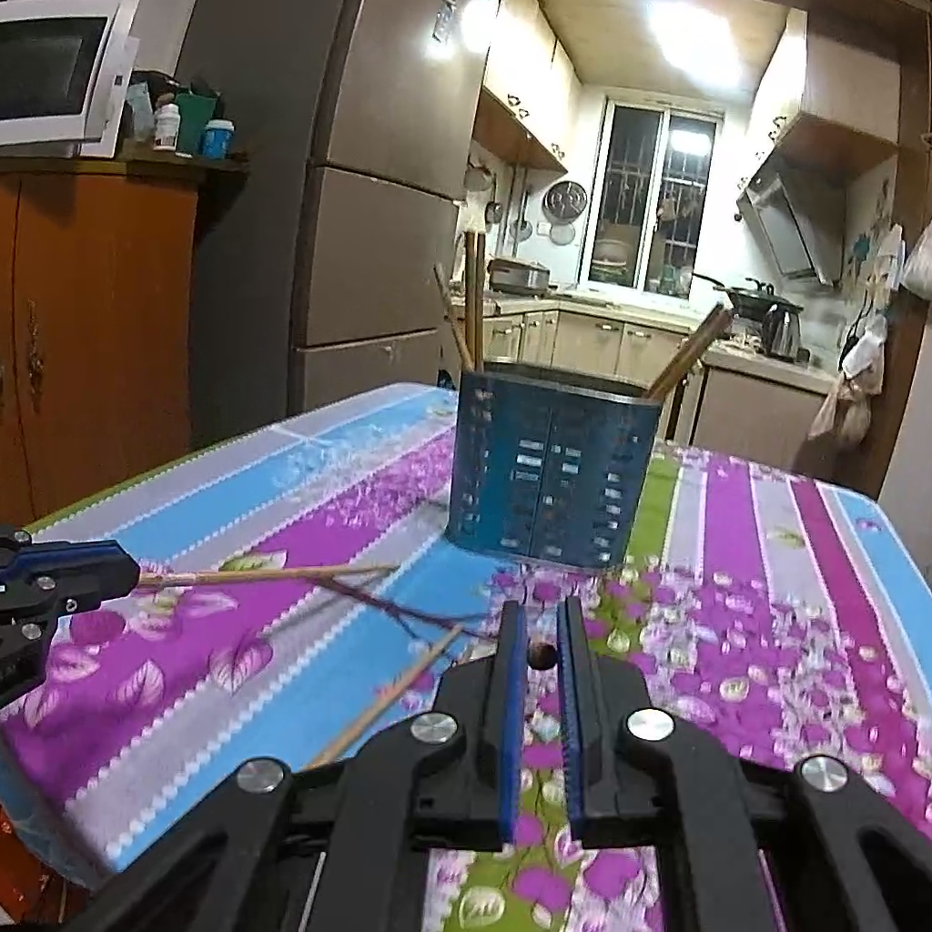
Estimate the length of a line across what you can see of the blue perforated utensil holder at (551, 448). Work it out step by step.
Real span ≈ 14.7 cm
Edge pixels: (455, 451), (644, 480)
Apparent span = √((644 − 455)² + (480 − 451)²) = 191 px
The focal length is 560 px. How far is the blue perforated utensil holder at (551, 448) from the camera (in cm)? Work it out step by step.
Distance from the camera = focal length × real span ÷ apparent span = 560 × 14.7 ÷ 191 = 43.1 cm
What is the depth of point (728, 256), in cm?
331.7
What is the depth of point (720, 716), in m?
0.303
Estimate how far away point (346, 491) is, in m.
0.510
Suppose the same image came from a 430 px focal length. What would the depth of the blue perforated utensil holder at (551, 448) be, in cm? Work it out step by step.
Distance from the camera = focal length × real span ÷ apparent span = 430 × 14.7 ÷ 191 = 33.1 cm
